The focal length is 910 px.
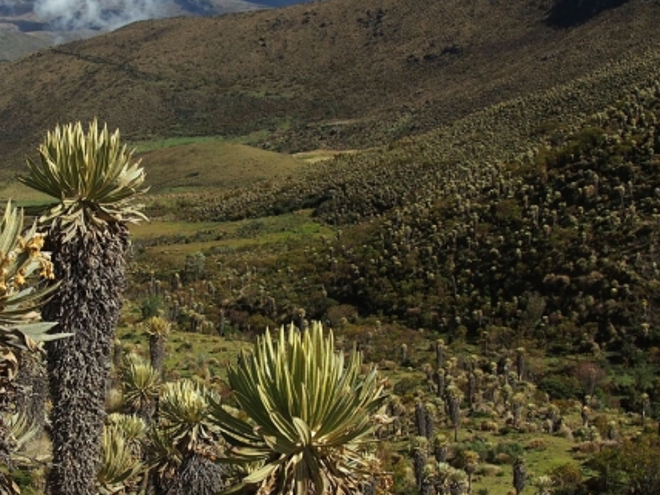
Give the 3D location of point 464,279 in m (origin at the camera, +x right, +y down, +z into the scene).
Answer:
(6.02, 1.58, 42.96)

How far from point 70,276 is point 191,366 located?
2234cm

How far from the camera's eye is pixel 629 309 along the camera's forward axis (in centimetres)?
3696

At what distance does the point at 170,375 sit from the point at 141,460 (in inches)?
612

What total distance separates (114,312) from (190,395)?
319cm

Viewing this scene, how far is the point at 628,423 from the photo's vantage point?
30.9 meters

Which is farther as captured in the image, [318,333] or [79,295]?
[79,295]

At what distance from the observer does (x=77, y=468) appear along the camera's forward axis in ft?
23.2

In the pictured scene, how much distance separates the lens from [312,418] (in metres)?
5.23

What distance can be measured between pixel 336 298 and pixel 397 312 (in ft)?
13.7

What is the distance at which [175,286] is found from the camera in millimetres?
51985

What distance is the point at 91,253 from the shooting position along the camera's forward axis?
7.16 metres

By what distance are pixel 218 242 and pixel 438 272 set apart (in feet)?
89.4

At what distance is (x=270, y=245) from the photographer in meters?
61.5

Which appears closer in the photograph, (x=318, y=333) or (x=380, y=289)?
(x=318, y=333)

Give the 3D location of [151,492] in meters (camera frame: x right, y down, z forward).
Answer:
(-2.42, 3.34, 12.00)

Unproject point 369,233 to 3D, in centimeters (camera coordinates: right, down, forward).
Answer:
(208, -69, 5298)

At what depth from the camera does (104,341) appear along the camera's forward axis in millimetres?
7331

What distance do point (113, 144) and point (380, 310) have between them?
37278 millimetres

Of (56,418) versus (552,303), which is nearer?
(56,418)

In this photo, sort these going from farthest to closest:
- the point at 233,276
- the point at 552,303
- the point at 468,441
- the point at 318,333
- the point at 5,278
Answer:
the point at 233,276 → the point at 552,303 → the point at 468,441 → the point at 318,333 → the point at 5,278

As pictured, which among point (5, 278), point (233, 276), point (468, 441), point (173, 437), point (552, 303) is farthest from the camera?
point (233, 276)

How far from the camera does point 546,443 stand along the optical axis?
29.1 m
